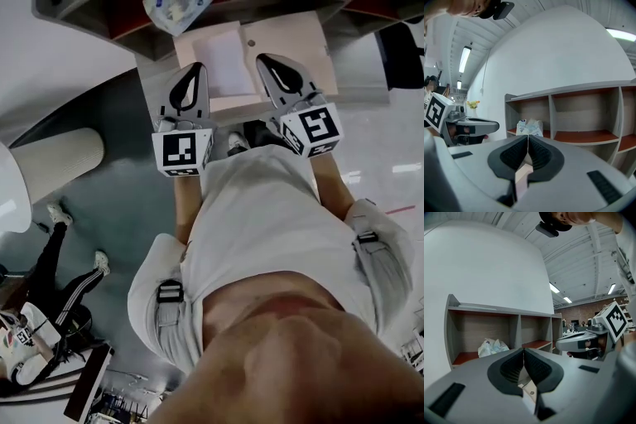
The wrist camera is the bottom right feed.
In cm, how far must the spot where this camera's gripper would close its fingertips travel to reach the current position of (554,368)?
6.8

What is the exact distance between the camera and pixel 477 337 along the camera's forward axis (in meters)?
0.264

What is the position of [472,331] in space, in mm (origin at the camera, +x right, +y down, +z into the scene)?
(-301, 72, 252)

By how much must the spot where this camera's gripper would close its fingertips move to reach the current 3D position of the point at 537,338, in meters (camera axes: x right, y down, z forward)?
(0.078, 0.142, 0.466)

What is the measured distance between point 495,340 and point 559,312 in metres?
5.487

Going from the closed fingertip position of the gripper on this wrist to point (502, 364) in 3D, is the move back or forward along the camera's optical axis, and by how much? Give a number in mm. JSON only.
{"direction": "back", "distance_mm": 57}

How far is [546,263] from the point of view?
1.452 meters

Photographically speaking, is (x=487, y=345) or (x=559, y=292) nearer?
(x=487, y=345)

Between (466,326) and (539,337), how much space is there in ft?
1.885

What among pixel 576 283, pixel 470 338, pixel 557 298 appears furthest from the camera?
pixel 557 298

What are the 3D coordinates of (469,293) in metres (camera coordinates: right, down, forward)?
(-0.344, -0.142, 0.252)

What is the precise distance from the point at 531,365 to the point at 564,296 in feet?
14.514

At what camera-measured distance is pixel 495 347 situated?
0.796ft

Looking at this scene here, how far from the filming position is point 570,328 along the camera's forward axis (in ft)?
7.922

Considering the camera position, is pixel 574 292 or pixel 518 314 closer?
pixel 518 314

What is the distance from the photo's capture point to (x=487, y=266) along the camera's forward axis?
323mm

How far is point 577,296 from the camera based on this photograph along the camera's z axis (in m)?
3.502

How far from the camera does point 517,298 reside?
477 mm

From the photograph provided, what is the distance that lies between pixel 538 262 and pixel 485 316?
110.2 centimetres

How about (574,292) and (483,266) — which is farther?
(574,292)

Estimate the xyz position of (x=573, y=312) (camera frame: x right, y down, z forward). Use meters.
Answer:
(3.277, -0.382, 4.292)

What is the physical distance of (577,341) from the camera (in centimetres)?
11.8

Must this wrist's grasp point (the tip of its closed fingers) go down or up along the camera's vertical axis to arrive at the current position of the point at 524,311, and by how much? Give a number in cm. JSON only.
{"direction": "up", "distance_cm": 10.7}

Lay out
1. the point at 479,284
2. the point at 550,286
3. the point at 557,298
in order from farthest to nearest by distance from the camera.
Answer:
1. the point at 557,298
2. the point at 550,286
3. the point at 479,284

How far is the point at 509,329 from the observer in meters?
0.394

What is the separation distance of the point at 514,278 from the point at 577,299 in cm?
510.9

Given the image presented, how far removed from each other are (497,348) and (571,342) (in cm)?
27.7
